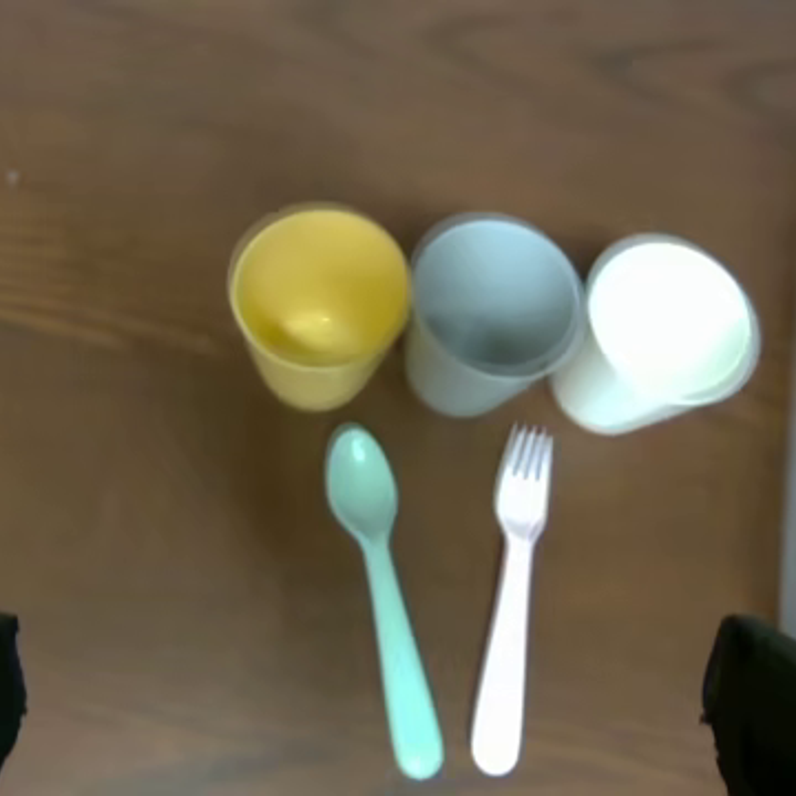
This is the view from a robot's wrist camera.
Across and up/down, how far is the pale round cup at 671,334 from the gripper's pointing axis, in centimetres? right by 14.9, then down by 4.8
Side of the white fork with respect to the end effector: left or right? right
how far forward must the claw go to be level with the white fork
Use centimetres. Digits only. 24.3
